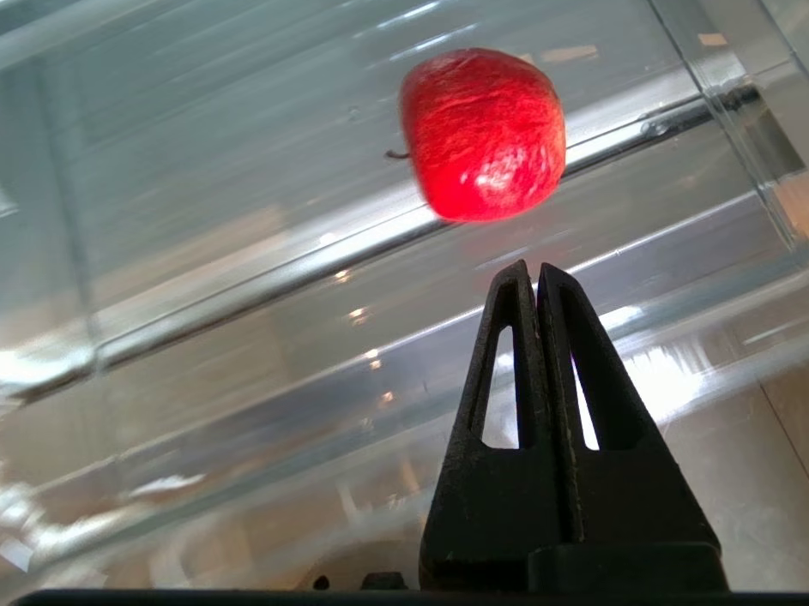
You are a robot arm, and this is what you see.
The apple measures 0.074 meters across.
